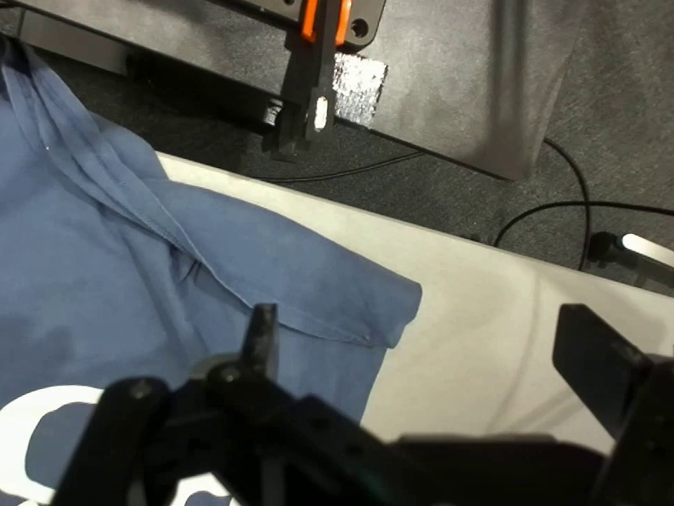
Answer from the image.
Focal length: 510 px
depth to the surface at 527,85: 40.5 centimeters
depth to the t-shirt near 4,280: 38.1 centimeters
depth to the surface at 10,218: 37.7 centimeters
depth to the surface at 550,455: 9.3 centimeters
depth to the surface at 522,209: 133.4 centimeters
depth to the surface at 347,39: 35.6 centimeters
